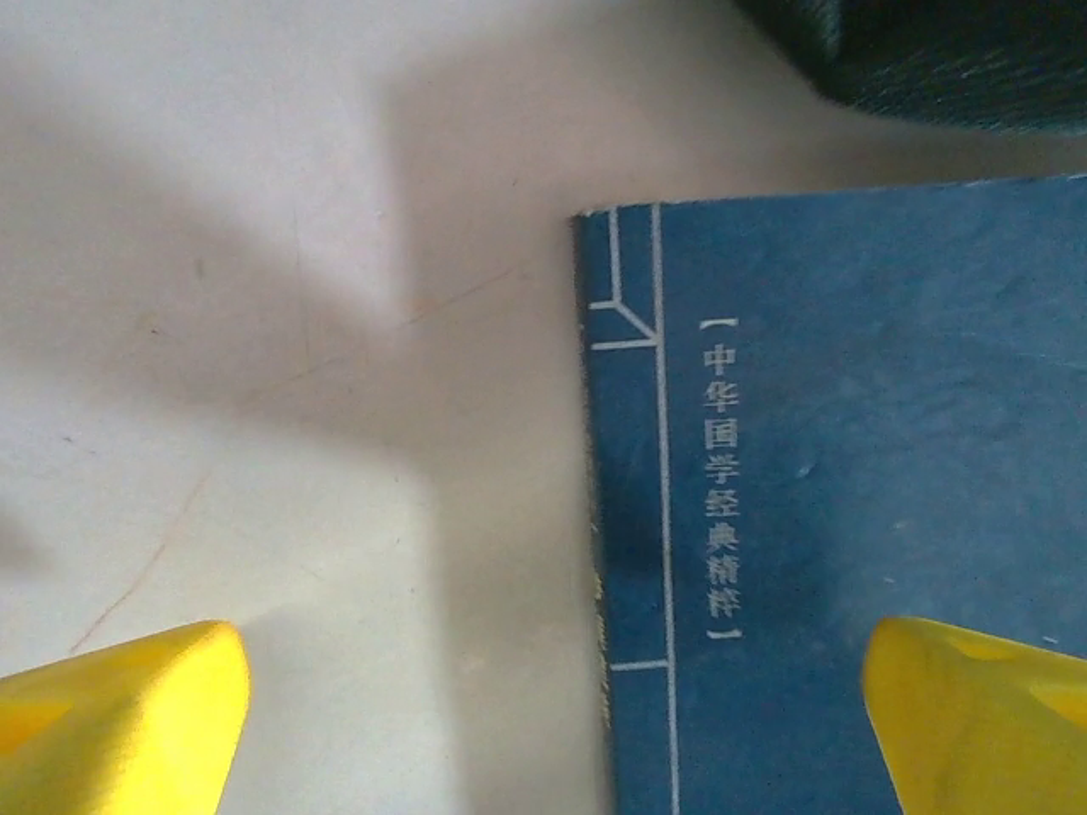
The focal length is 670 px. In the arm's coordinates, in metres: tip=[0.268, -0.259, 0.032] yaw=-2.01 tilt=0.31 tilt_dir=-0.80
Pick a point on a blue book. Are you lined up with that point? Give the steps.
Blue book: at (850, 510)
Spot straight below the gripper: (545, 610)
Offset right in the picture ≈ 0.045 m
Offset up in the picture ≈ 0.018 m
Picture right, in the arm's axes = (cos(yaw), sin(yaw)) = (cos(-2.01), sin(-2.01)) = (-0.425, -0.905)
Picture up, in the arm's axes = (-sin(yaw), cos(yaw)) = (0.905, -0.425)
Move = offset right × picture right + offset up × picture up = 0.045 × (-0.425, -0.905) + 0.018 × (0.905, -0.425) = (-0.003, -0.048) m
New position = tip + move = (0.268, -0.259) + (-0.003, -0.048) = (0.265, -0.307) m
Distance to move = √((-0.003)² + (-0.048)²) = 0.048 m
Lined up (within 0.02 m)? 0.048 ≥ 0.02, so no
